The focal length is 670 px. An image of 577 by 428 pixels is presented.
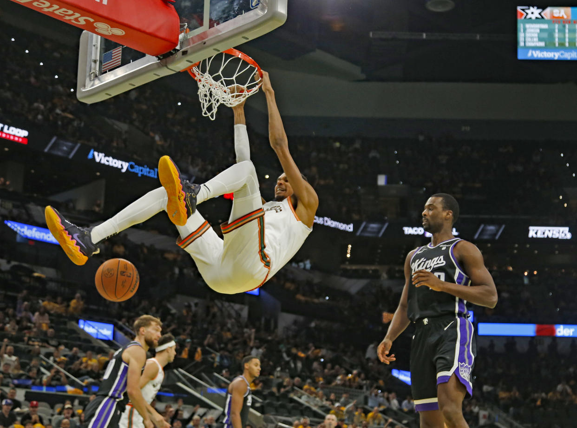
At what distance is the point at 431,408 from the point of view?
15.9 feet

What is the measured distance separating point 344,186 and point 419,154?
11.6 ft

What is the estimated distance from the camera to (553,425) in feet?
63.2

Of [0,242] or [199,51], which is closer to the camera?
[199,51]

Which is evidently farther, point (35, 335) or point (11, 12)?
point (11, 12)

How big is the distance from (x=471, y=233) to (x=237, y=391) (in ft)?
68.0

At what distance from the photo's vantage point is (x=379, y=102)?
28.0 metres

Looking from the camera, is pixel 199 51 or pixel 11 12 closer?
pixel 199 51

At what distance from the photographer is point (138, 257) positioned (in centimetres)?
2181

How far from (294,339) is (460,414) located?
20088 mm

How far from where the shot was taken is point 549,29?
19.9 meters

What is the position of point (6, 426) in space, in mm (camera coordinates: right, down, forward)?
(-4845, 3653, 11492)

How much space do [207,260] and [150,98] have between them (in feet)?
66.9

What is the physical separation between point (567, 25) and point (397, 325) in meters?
17.2

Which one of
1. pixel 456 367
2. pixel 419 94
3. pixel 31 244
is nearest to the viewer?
pixel 456 367

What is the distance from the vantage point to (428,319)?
5051mm

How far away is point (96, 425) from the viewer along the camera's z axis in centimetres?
676

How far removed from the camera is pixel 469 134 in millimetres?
28625

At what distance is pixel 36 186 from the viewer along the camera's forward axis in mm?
23141

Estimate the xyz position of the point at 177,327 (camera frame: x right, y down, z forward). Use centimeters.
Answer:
(-344, 352, 2077)

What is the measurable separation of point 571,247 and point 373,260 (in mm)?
7938

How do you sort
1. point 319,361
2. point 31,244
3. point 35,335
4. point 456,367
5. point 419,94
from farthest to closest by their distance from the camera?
1. point 419,94
2. point 319,361
3. point 31,244
4. point 35,335
5. point 456,367

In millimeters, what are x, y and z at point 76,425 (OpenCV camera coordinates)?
(-3803, 3799, 12031)
